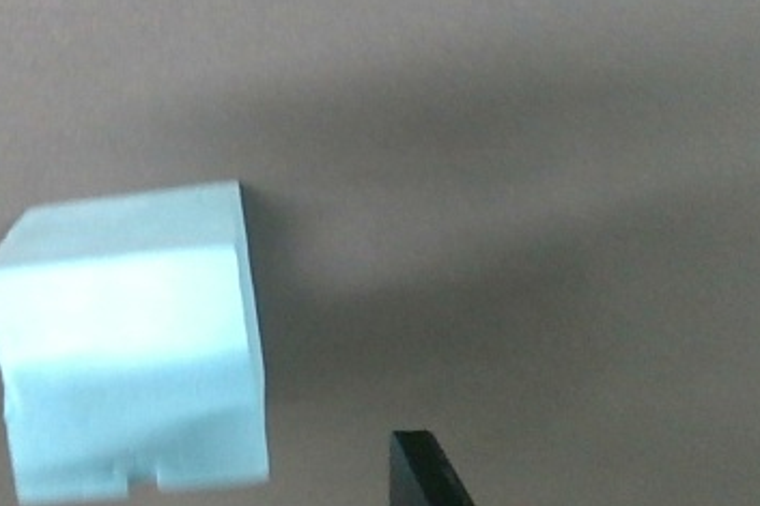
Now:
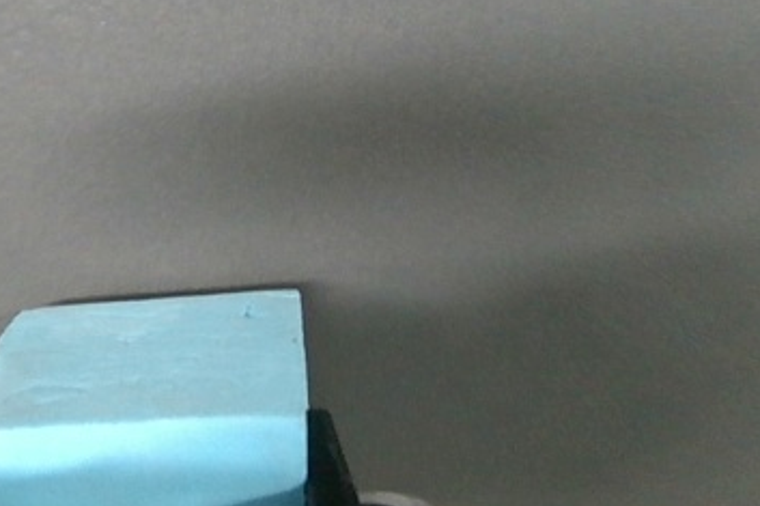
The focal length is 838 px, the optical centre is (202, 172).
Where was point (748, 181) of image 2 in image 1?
[570, 97]
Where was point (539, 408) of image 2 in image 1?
[409, 280]
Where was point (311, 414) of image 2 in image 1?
on the gripper
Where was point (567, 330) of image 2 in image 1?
[431, 217]
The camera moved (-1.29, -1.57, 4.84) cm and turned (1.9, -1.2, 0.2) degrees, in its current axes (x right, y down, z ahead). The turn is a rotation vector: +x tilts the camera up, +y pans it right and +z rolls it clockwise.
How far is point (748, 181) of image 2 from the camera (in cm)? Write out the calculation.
Same point in image 1: (570, 97)
Lens distortion: small
Without the rotation = (570, 97) rotated by (-1.9, 1.2, -0.2) degrees = (590, 123)
Shift in x = 590 - 748 = -158 px
Pixels from centre = 590 - 202 = 388 px
Depth = (focal length * move right - pixels from centre * move ahead) / shift = (838 * (-1.29) - 388 * 4.84) / (-158) = (-1081.02 - 1877.92) / (-158) = -2958.94 / (-158) = 18.7 cm
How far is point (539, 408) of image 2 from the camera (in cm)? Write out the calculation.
Same point in image 1: (409, 280)
Lens distortion: small
Without the rotation = (409, 280) rotated by (-1.9, 1.2, -0.2) degrees = (429, 308)
Shift in x = 429 - 539 = -110 px
Pixels from centre = 429 - 202 = 227 px
Depth = (focal length * move right - pixels from centre * move ahead) / shift = (838 * (-1.29) - 227 * 4.84) / (-110) = (-1081.02 - 1098.68) / (-110) = -2179.7 / (-110) = 19.8 cm
